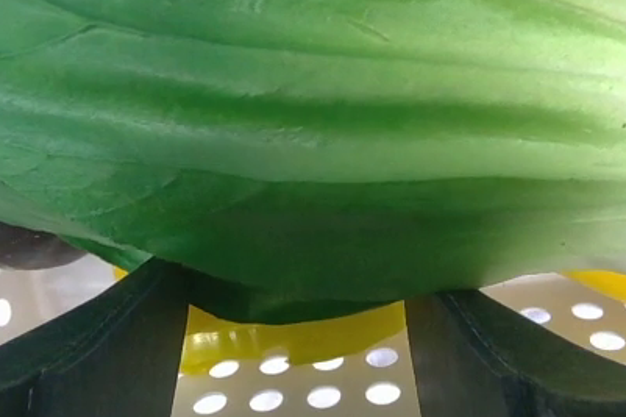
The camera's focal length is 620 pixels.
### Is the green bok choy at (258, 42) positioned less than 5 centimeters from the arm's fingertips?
Nope.

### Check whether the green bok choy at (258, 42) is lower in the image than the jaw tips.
Nope.

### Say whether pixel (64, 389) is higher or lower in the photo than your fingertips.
Lower.

